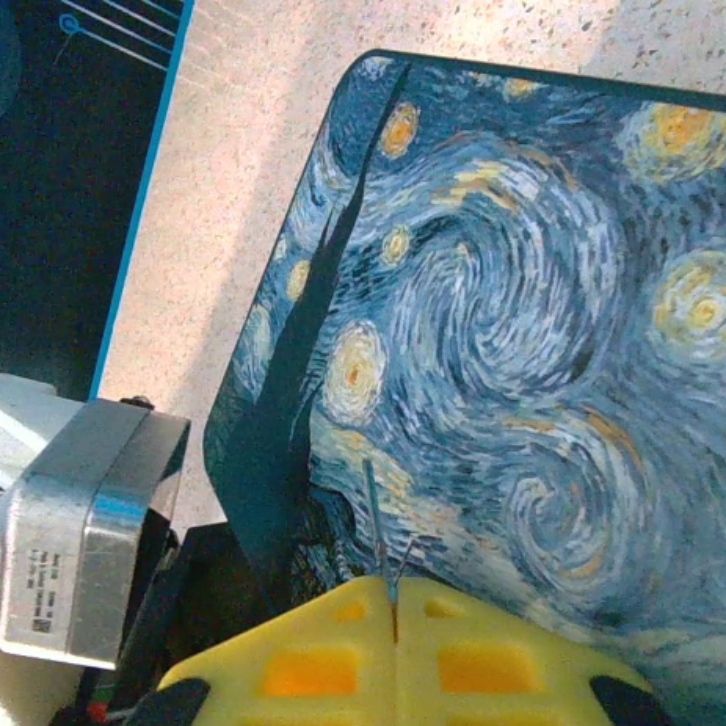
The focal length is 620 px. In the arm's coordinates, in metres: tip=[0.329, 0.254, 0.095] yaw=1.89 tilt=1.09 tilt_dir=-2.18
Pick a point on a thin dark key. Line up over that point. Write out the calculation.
Thin dark key: pixel (378, 526)
Spot straight below the gripper: (452, 608)
Offset right in the picture: about -0.019 m
Offset up in the picture: about 0.015 m
Picture right, in the arm's axes = (cos(yaw), sin(yaw)) = (cos(1.89), sin(1.89)) = (-0.314, 0.949)
Picture up, in the arm's axes = (-sin(yaw), cos(yaw)) = (-0.949, -0.314)
Move = offset right * picture right + offset up * picture up = -0.019 * (-0.314, 0.949) + 0.015 * (-0.949, -0.314) = (-0.008, -0.023) m
Goal = tip + move = (0.329, 0.254) + (-0.008, -0.023) = (0.321, 0.231) m
Distance to move = sqrt((-0.008)^2 + (-0.023)^2) = 0.024 m
Lined up before the move (within 0.02 m)? 0.024 >= 0.02, so no
